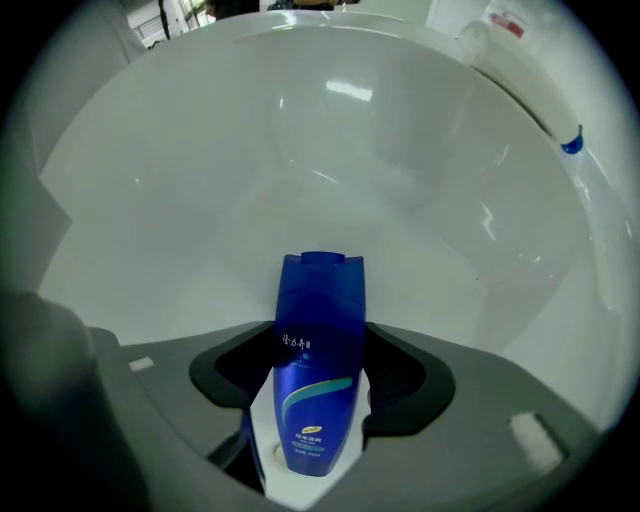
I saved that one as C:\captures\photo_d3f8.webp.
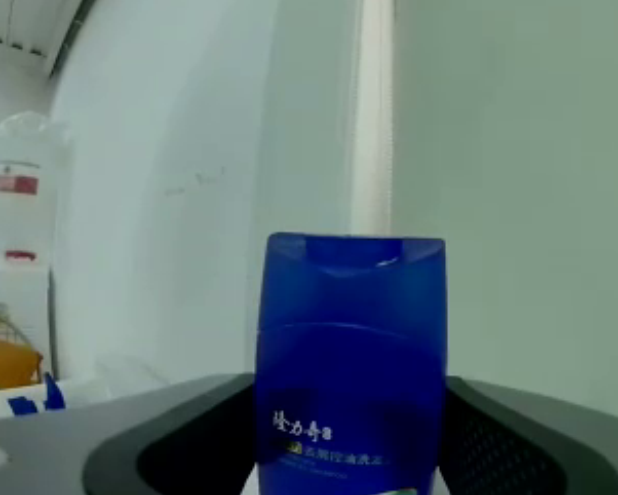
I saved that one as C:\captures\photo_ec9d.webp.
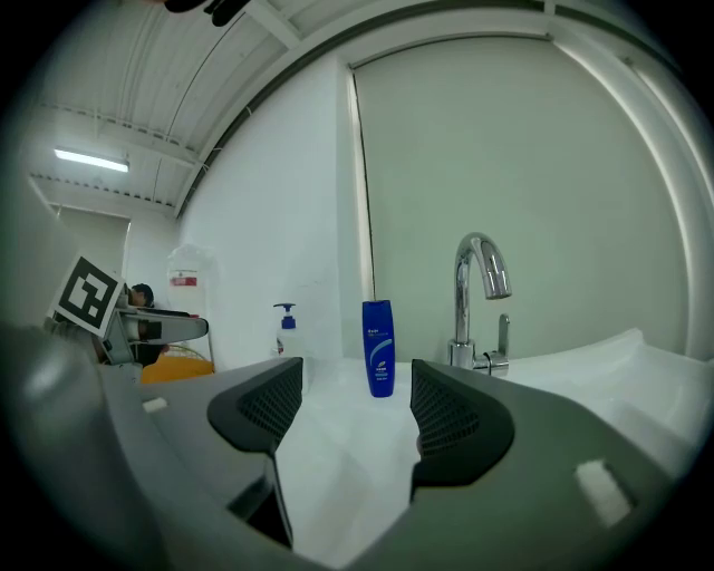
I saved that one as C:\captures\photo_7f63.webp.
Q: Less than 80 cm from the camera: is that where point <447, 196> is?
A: Yep.
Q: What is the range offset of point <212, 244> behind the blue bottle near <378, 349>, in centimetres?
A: Roughly 64.5 cm.
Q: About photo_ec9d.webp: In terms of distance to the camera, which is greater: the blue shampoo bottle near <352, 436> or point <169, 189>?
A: Point <169, 189>.
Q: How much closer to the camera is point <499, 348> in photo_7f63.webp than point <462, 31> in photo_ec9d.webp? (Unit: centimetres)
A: 4.2 cm.
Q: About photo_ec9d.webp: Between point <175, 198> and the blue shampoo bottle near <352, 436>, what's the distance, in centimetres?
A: Roughly 28.1 cm.
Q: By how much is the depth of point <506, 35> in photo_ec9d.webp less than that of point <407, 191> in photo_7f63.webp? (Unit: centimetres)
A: 26.7 cm.
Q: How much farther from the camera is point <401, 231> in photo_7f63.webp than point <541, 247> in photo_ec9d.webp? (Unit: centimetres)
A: 28.6 cm.
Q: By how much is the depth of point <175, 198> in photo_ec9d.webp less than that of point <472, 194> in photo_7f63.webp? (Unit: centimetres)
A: 11.6 cm.
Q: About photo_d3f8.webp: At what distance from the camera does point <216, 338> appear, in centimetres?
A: Roughly 5.7 cm.
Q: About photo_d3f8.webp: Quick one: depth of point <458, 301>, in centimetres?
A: Roughly 14.0 cm.
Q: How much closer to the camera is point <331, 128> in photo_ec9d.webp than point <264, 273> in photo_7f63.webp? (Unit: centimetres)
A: 29.9 cm.
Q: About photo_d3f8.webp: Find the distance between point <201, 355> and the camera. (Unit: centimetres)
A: Roughly 4.2 cm.
